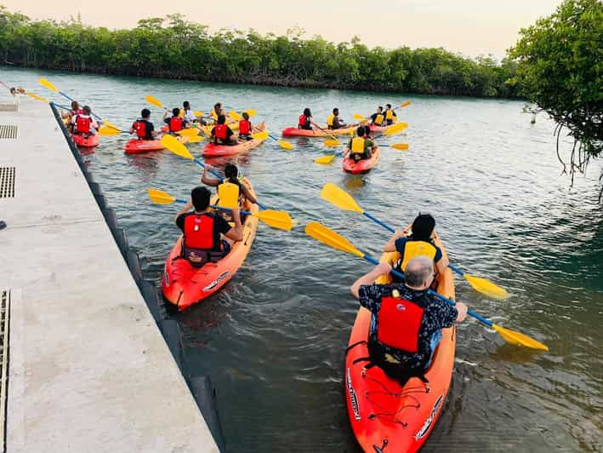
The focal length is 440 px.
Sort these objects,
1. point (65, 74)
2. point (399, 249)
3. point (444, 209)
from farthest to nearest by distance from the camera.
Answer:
point (65, 74)
point (444, 209)
point (399, 249)

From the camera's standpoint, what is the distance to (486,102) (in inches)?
1738

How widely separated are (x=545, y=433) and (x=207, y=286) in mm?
3953

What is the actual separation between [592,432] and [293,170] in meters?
9.84

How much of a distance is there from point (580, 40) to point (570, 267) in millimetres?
3811

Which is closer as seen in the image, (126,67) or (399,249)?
(399,249)

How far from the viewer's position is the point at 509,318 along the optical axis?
6.00 metres

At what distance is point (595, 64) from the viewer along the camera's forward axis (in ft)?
23.7

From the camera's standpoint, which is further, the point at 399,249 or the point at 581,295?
the point at 581,295

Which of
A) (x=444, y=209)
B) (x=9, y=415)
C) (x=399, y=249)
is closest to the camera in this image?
(x=9, y=415)

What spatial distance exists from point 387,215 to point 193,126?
8400mm

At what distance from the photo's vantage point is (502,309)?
6.18m

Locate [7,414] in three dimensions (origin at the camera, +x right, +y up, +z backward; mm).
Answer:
(-1575, -1004, -2377)

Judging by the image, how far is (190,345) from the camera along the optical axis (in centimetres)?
500

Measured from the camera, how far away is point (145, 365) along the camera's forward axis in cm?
282

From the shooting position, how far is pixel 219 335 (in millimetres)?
5195

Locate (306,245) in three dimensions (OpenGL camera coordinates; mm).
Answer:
(90, -338, -7855)

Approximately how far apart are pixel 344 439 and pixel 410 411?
0.71 metres

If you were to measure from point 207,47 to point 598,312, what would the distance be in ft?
158

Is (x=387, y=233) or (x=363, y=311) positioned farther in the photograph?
(x=387, y=233)

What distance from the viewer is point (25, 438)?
2250 millimetres

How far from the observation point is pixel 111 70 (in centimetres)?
4572

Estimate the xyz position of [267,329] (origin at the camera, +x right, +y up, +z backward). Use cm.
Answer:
(-41, -125, -537)
